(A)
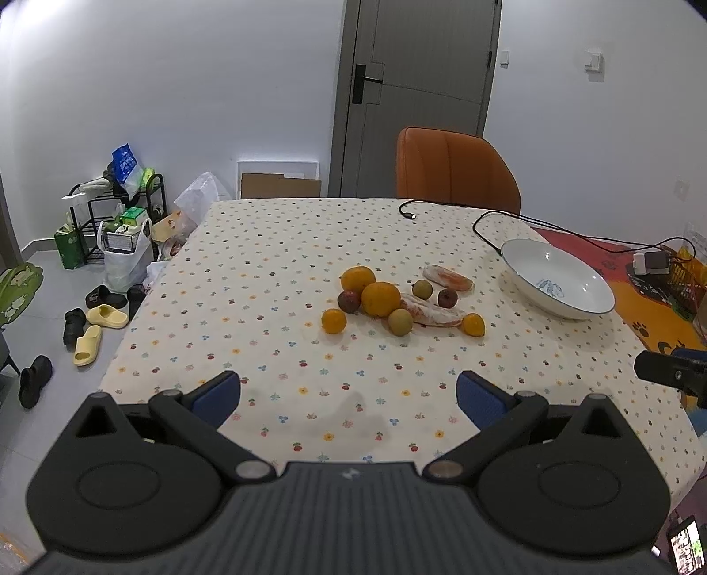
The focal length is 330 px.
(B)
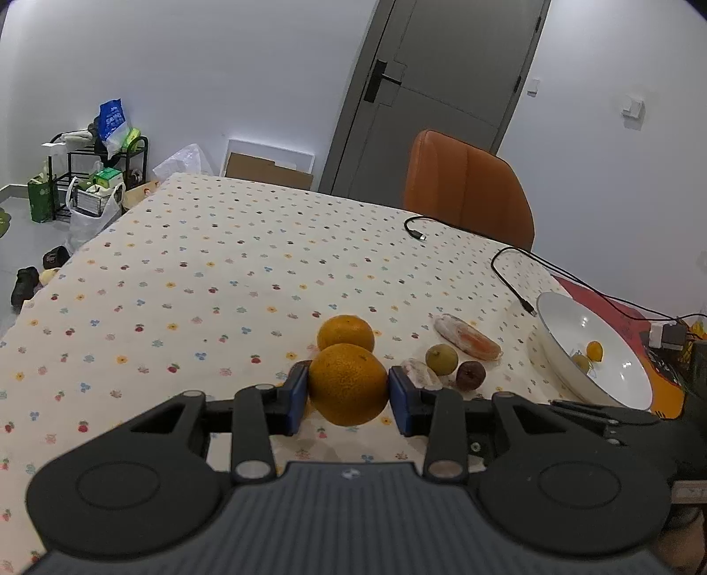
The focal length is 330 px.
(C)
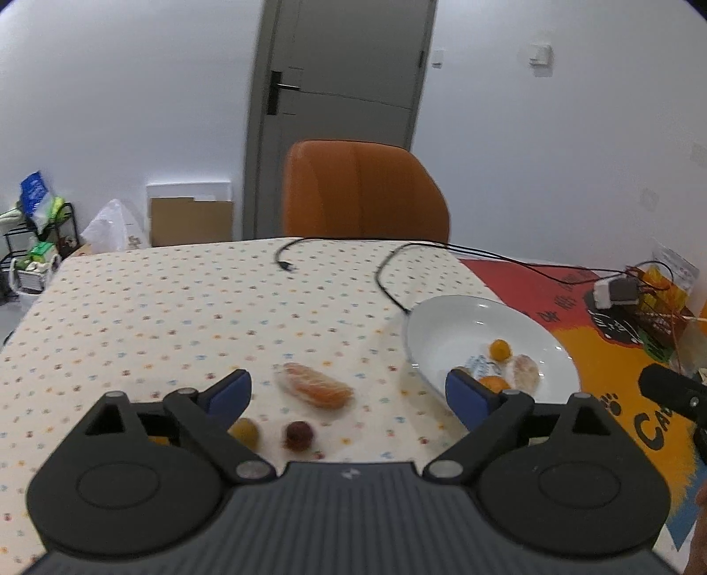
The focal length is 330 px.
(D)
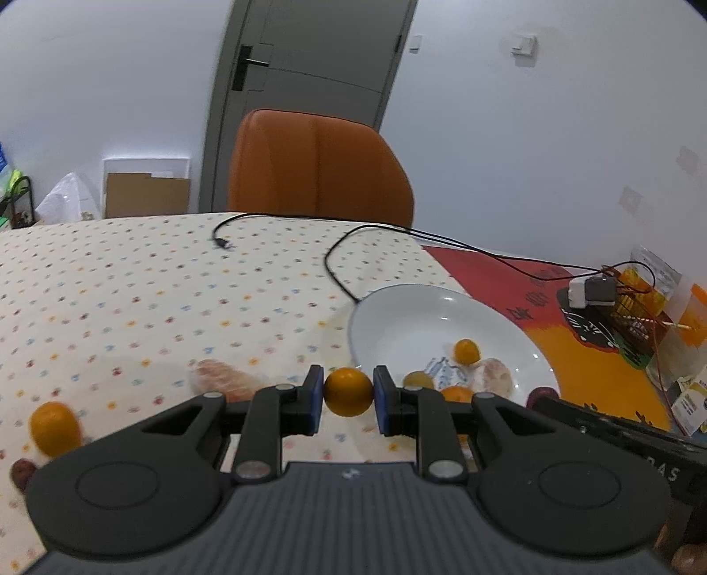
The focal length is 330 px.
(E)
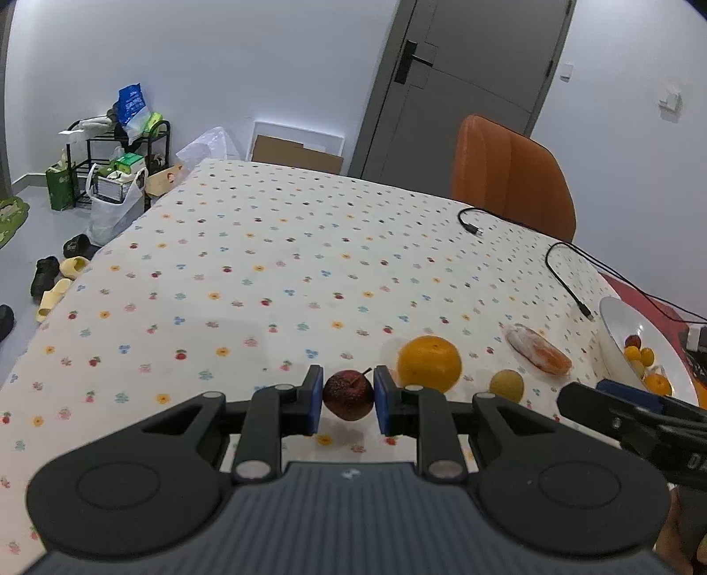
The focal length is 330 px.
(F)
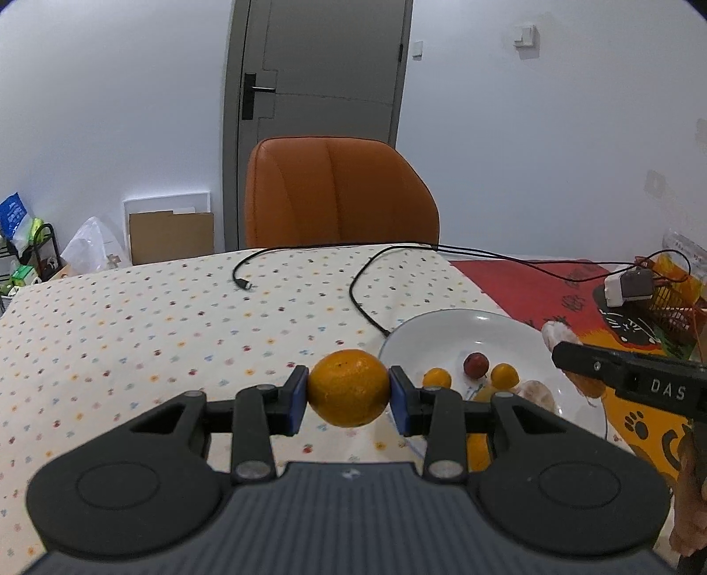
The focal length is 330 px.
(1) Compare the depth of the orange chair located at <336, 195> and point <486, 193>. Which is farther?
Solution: The more distant is point <486, 193>.
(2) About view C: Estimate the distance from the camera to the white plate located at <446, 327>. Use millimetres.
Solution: That's 358 millimetres.
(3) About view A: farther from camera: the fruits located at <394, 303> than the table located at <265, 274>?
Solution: Nope.
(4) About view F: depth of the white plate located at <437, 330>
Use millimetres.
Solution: The camera is 292 millimetres from the white plate located at <437, 330>.
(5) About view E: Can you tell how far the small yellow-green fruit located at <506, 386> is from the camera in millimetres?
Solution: Somewhere near 190 millimetres.
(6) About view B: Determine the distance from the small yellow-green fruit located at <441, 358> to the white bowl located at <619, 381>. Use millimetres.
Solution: ~289 millimetres
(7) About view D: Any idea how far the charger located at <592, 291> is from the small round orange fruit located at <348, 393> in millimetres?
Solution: About 560 millimetres apart.
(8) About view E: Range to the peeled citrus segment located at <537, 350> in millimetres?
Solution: 234 millimetres or so.
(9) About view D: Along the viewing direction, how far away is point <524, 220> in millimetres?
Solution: Around 854 millimetres.
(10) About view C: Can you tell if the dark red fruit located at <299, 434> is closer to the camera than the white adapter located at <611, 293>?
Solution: Yep.
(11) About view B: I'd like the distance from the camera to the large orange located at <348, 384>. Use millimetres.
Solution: Roughly 125 millimetres.
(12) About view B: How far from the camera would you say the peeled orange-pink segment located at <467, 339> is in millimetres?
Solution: Approximately 273 millimetres.
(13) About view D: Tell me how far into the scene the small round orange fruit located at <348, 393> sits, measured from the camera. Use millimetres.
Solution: About 126 millimetres from the camera.
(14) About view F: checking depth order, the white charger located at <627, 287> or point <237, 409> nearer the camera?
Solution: Point <237, 409>, I think.
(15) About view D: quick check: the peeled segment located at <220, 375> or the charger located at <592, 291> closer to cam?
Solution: The peeled segment is nearer.
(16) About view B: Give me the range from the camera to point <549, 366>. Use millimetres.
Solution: About 302 millimetres from the camera.
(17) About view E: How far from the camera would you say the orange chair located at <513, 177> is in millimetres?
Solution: The camera is 643 millimetres from the orange chair located at <513, 177>.
